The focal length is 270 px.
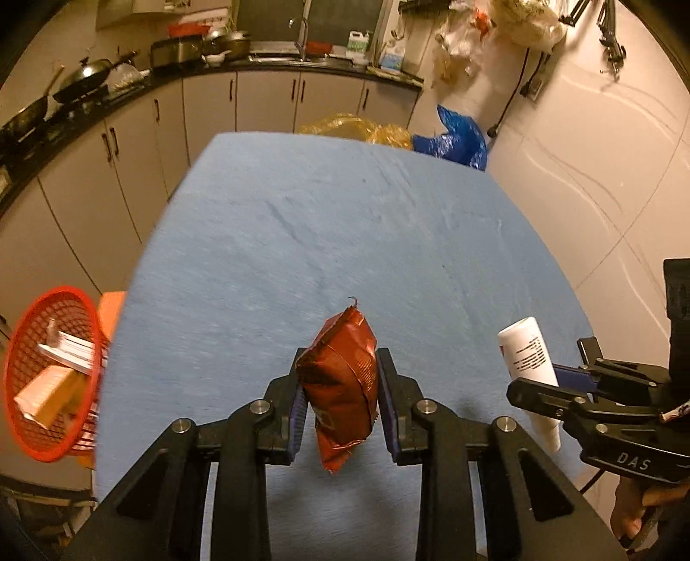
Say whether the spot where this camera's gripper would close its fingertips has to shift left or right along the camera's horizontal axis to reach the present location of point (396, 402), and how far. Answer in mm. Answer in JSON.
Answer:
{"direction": "right", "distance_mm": 18}

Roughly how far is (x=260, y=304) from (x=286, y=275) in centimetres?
4.4

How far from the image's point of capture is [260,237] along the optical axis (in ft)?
0.964

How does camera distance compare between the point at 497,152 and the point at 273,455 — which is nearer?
the point at 273,455

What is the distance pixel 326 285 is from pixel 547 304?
35.0 centimetres

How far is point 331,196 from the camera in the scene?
0.371m

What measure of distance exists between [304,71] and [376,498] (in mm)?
1674

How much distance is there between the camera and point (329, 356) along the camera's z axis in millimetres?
91

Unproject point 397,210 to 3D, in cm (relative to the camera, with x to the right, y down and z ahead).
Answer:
(8.2, -11.5, 38.2)

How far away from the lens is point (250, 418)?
0.071 m

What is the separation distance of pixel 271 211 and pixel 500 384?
34.3 cm

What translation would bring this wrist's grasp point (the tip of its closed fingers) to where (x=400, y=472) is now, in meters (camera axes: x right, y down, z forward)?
(0.046, 0.112, 0.039)

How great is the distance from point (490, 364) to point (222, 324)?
275 mm

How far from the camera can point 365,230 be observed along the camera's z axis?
33.8 centimetres

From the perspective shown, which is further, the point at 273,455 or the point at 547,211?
the point at 547,211

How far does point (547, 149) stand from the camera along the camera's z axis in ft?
1.652

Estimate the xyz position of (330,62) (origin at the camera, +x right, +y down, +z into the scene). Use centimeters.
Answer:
(-8.2, -137.6, 119.4)

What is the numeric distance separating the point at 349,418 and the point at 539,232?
757 millimetres

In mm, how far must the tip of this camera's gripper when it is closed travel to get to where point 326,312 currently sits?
123

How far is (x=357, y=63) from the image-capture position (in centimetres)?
135.5

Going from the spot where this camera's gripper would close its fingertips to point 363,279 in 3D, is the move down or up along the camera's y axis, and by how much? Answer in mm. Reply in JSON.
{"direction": "up", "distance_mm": 43}

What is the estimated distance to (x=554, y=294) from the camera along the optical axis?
0.353 meters

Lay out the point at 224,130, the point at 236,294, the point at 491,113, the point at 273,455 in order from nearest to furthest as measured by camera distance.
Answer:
the point at 273,455 → the point at 236,294 → the point at 491,113 → the point at 224,130

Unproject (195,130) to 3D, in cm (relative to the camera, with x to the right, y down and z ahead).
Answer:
(-93.4, -99.0, 126.9)

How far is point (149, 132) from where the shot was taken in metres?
0.871

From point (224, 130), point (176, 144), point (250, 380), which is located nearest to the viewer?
point (250, 380)

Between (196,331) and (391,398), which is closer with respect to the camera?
(391,398)
